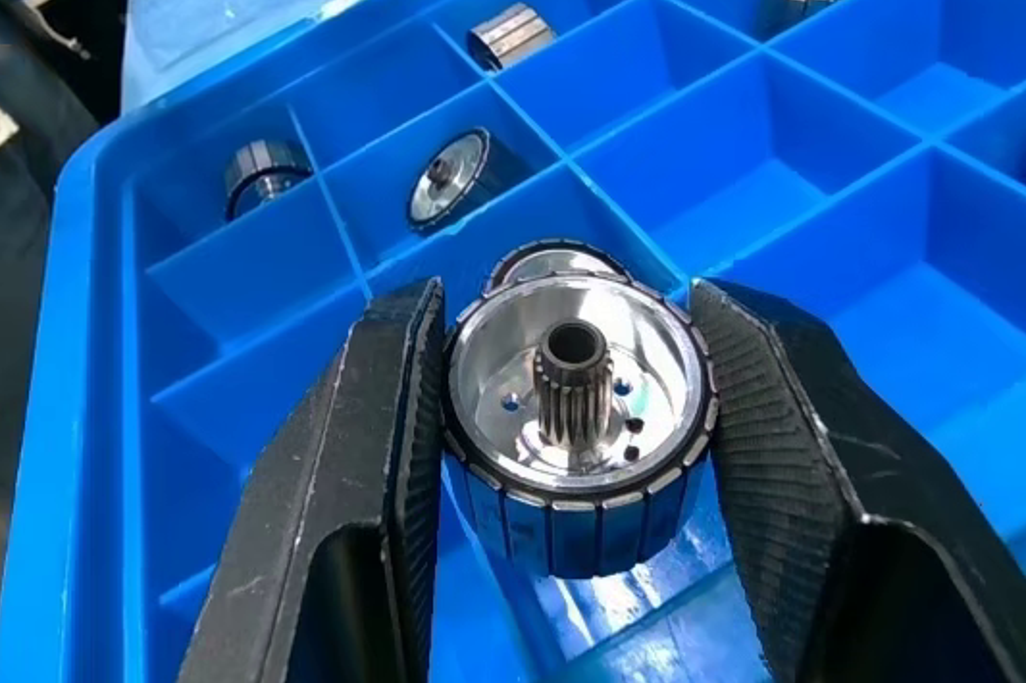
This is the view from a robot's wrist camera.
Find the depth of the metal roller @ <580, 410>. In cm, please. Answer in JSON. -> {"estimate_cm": 8.2}
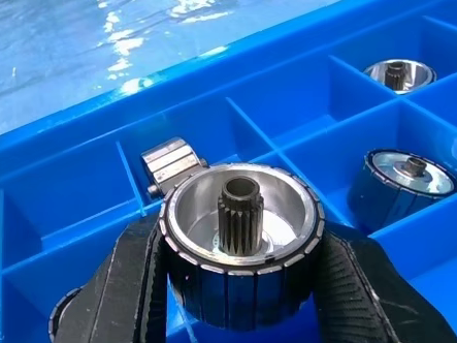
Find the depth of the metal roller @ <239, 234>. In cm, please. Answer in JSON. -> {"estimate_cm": 8.1}
